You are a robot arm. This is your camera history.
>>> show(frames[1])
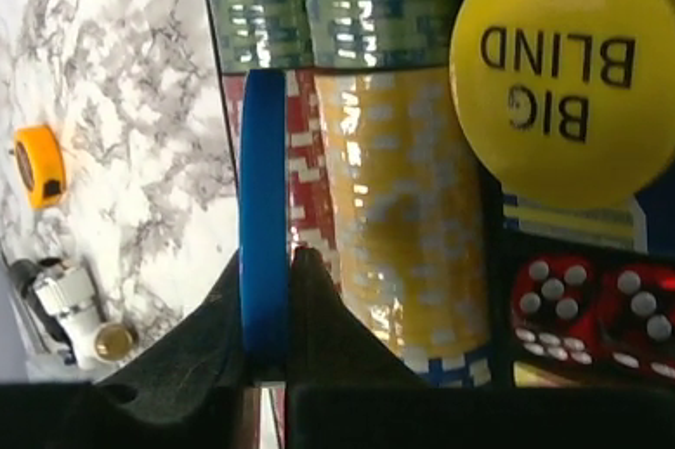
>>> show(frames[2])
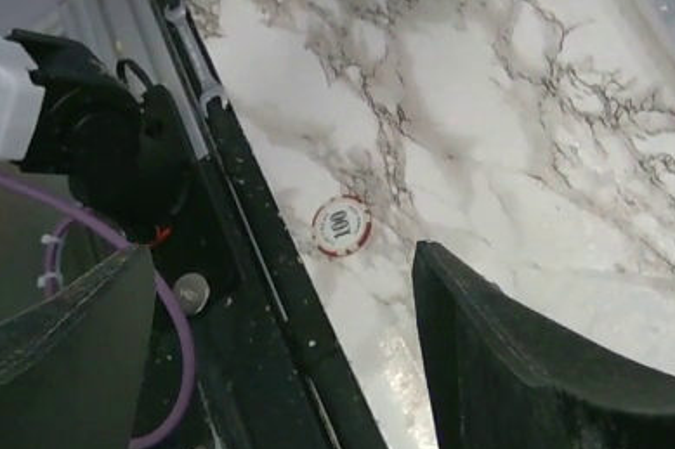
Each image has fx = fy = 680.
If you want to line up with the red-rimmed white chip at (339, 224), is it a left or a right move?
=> Right
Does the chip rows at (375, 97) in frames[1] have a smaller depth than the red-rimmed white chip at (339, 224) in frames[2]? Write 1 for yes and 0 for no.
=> 1
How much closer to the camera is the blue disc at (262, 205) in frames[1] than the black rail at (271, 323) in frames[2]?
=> 326 mm
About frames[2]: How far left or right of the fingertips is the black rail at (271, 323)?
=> Left 17 mm
